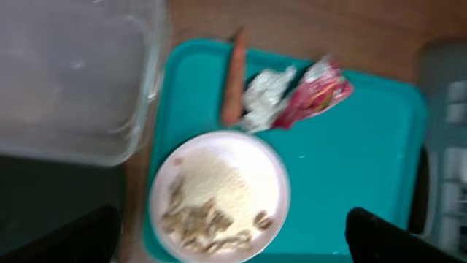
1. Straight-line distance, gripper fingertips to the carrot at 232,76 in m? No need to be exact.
0.23
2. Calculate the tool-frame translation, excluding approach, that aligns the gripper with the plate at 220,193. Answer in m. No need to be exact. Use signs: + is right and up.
-0.02, -0.15
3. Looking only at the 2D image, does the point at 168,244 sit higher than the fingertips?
no
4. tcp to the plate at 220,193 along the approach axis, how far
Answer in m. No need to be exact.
0.18
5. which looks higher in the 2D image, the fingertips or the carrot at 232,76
the carrot at 232,76
